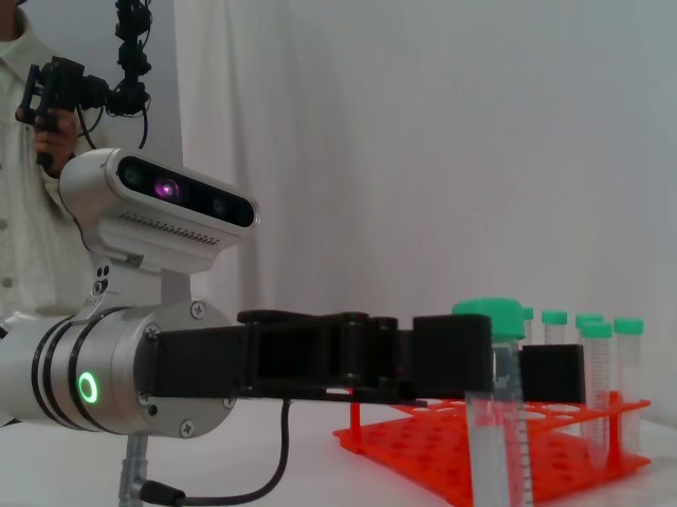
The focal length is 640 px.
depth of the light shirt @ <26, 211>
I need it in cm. I'd say 94.1 cm.
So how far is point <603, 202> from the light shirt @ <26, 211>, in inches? Around 30.7 in.
